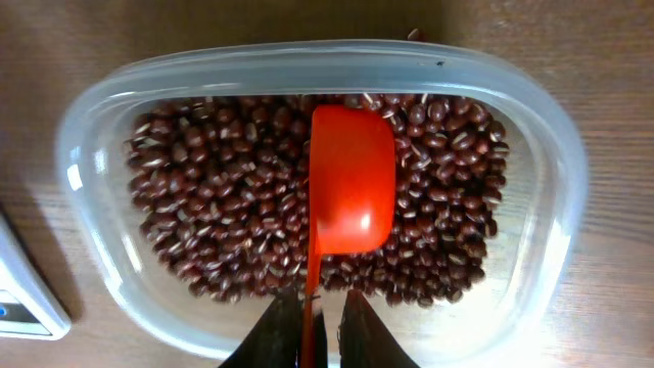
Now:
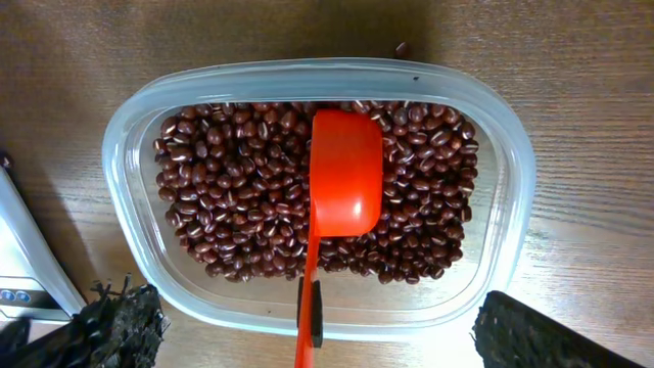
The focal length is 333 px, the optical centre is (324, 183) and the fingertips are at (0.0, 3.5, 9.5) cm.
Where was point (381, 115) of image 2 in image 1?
[394, 112]
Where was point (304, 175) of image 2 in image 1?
[299, 182]
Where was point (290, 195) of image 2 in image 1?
[283, 206]
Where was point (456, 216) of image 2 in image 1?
[478, 231]
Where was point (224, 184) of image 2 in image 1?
[206, 193]
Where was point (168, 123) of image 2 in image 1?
[140, 121]
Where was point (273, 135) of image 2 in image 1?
[263, 136]
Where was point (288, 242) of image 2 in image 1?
[282, 260]
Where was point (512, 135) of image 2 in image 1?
[559, 133]
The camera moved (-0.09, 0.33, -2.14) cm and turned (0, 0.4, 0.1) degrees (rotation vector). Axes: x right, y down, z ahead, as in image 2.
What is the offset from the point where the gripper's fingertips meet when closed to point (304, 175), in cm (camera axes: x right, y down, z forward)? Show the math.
Same point in image 1: (299, 182)
Lens distortion: small
Corrected for the turn = (299, 182) rotated by (0, -0.4, -0.1) degrees = (297, 182)
Parallax in x = 297 - 304 = -7 px, too small to triangulate
Depth: about 14.9 cm
Right of the camera = (x - centre x) * depth / focal length = (304 - 324) * 14.9 / 333 = -0.9 cm
Down from the camera = (y - centre y) * depth / focal length = (175 - 183) * 14.9 / 333 = -0.4 cm
Offset = (right, down, depth) - fingertips = (-0.9, -0.4, 14.9) - (0.0, 3.5, 9.5) = (-0.9, -3.9, 5.4) cm
Between the fingers? no
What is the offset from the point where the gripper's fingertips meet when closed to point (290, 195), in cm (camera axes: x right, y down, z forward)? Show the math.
Same point in image 1: (283, 206)
Lens distortion: small
Corrected for the turn = (283, 206) rotated by (0, -0.4, -0.1) degrees = (281, 206)
Parallax in y = 206 - 195 = 11 px
Pixels from centre = 206 - 183 = 23 px
Depth = (focal length * move down - pixels from centre * move ahead) / parallax = (333 * 0.33 - 23 * (-2.14)) / 11 = (109.89 - (-49.22)) / 11 = 159.11 / 11 = 14.5 cm
Right of the camera = (x - centre x) * depth / focal length = (290 - 324) * 14.5 / 333 = -1.5 cm
Down from the camera = (y - centre y) * depth / focal length = (195 - 183) * 14.5 / 333 = 0.5 cm
Offset = (right, down, depth) - fingertips = (-1.5, 0.5, 14.5) - (0.0, 3.5, 9.5) = (-1.5, -3.0, 5.0) cm
Between the fingers? no
